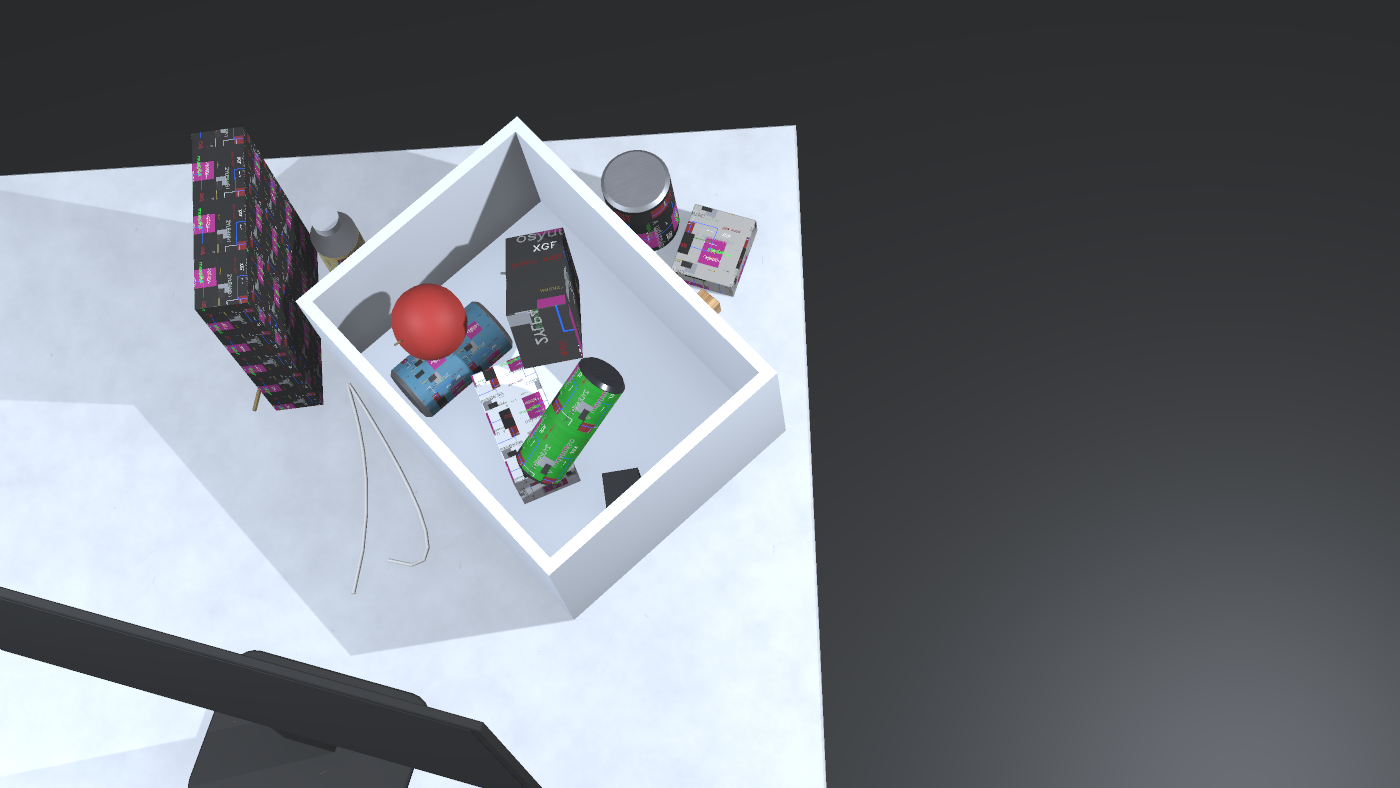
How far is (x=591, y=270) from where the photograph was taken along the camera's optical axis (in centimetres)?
231.9

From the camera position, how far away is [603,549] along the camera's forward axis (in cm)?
208.7

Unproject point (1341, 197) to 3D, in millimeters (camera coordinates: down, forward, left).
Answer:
(-276, 2966, -902)

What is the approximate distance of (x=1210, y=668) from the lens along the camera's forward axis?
2.750 m

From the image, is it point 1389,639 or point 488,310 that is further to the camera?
point 1389,639

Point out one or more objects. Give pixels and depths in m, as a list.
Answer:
- can (456,367): 2.230 m

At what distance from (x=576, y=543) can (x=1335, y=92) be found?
154.0cm

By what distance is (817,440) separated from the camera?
290.8cm

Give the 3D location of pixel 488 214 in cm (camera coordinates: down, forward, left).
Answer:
(-19.5, 228.8, 22.9)

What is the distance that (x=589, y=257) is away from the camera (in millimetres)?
2325

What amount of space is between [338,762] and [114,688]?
10.23 inches

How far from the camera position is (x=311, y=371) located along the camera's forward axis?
225.7 cm

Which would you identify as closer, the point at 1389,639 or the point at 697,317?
the point at 697,317

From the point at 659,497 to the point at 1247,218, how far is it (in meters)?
1.240

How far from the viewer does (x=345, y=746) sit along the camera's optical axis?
78.19 inches

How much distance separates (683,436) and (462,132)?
40.95 inches

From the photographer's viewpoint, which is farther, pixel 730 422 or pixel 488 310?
pixel 488 310

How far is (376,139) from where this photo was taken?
3.135 m
